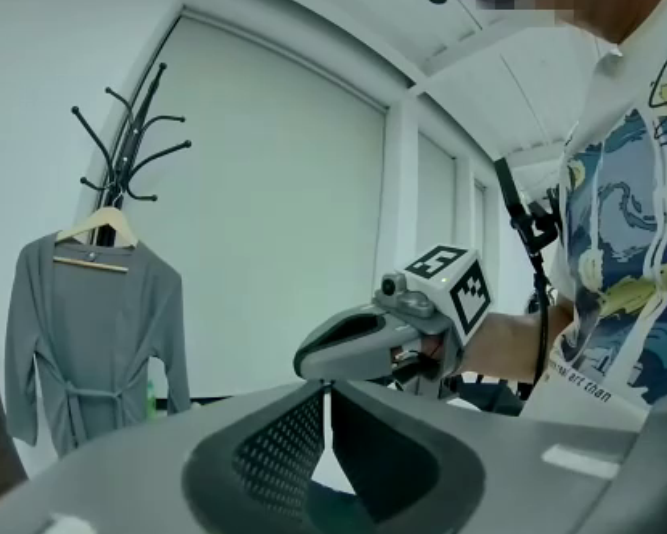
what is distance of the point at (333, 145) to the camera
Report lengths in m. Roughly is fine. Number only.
1.32

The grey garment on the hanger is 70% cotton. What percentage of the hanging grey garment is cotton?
The hanging grey garment is 70% cotton.

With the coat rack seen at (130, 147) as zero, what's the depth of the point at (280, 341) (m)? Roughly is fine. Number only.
0.53

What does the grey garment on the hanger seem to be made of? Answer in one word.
Fabric

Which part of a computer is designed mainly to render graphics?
The GPU, or graphics card

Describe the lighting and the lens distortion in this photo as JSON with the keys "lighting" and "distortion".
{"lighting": "bright indoor", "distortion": "wide-angle, with curved lines"}

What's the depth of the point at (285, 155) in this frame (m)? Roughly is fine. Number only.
1.17

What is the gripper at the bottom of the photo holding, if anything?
The gripper doesn't appear to be holding anything.

